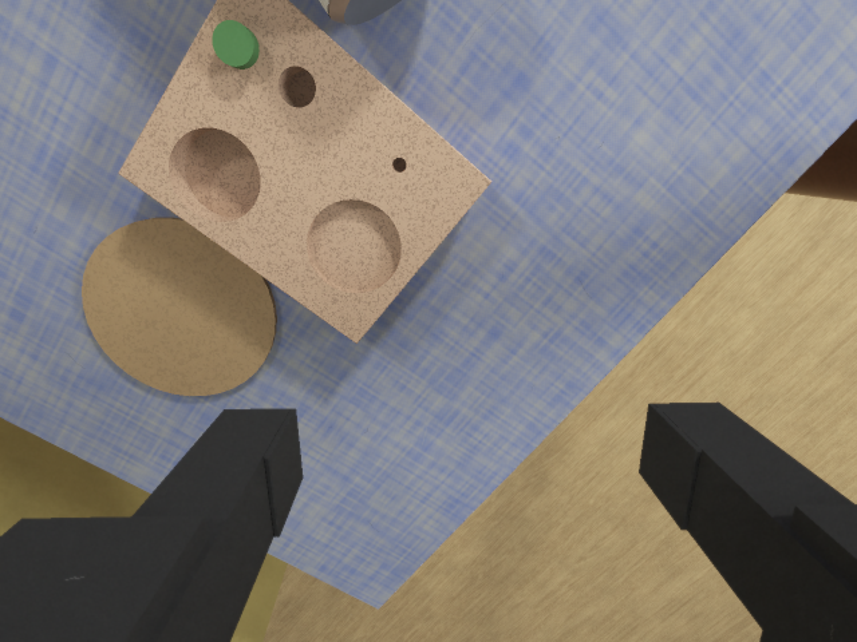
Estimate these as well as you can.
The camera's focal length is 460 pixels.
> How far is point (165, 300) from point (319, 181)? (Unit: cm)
Roughly 11.6 centimeters.
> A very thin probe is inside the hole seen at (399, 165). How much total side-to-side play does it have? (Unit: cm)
Roughly 0.6 centimeters.
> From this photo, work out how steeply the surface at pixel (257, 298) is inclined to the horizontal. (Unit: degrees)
Roughly 0 deg.
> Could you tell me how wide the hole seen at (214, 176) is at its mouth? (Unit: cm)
Roughly 4.1 centimeters.
